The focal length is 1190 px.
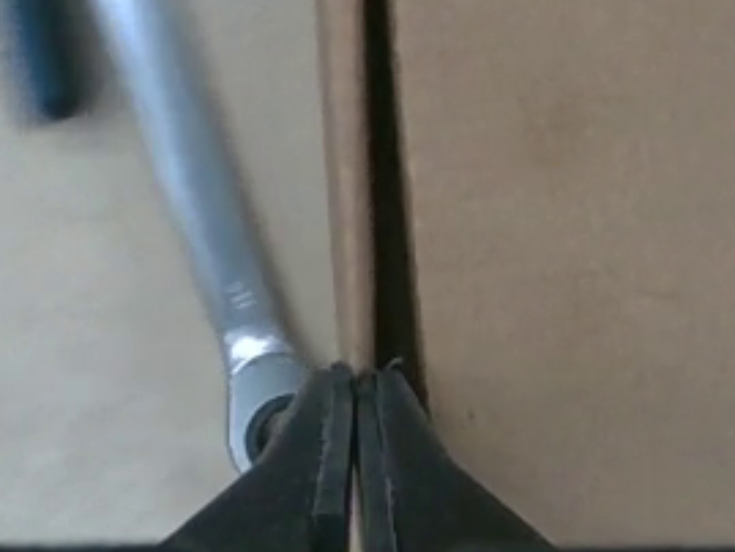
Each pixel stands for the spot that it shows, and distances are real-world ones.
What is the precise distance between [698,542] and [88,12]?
0.125 m

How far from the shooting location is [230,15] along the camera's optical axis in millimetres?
198

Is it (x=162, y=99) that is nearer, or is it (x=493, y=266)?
(x=493, y=266)

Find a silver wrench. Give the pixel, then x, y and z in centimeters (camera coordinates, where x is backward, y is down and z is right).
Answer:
(148, 72), at (-19.9, -3.4, -3.7)

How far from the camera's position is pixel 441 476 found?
103 millimetres

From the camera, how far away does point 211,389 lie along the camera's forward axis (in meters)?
0.212

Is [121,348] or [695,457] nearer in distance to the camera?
[695,457]

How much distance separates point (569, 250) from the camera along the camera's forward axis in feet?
0.501

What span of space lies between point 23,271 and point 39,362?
16 millimetres

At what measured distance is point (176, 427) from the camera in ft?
0.699

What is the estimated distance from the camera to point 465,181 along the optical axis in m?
0.152

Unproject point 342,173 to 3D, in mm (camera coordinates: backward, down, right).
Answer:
(-159, -14, -3)

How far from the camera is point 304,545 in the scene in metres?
0.089

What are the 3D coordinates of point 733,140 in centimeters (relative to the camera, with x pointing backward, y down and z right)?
(-14.8, -1.7, 4.6)

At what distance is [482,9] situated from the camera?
149mm

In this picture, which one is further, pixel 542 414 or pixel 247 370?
pixel 247 370

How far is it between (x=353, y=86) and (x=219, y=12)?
5.2cm

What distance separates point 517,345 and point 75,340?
8.7 cm
